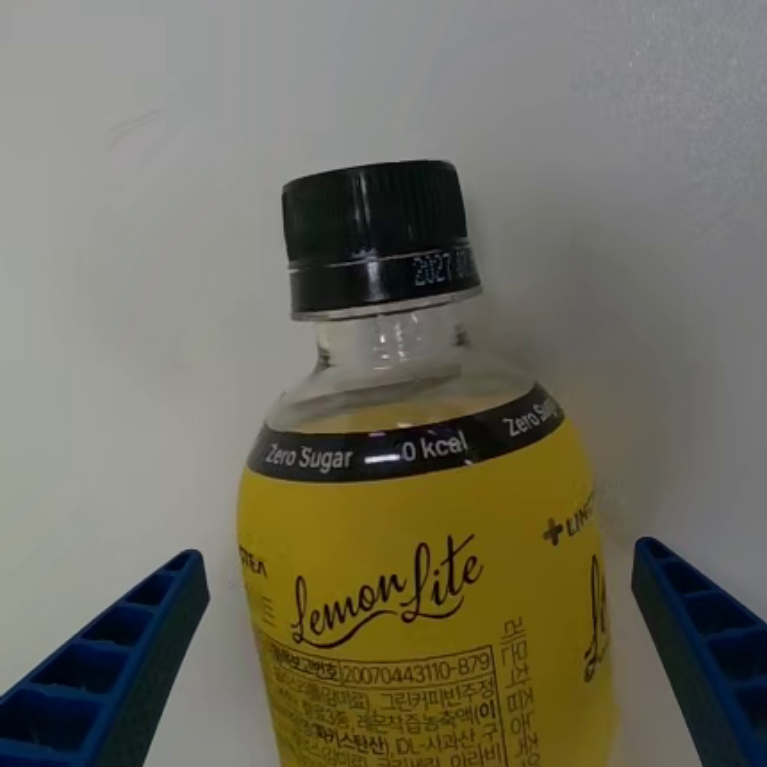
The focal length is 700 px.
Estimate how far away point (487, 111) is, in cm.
13.5
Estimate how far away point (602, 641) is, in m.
0.111
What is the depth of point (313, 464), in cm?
10.1
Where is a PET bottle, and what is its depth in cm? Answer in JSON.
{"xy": [430, 650], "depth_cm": 9.6}
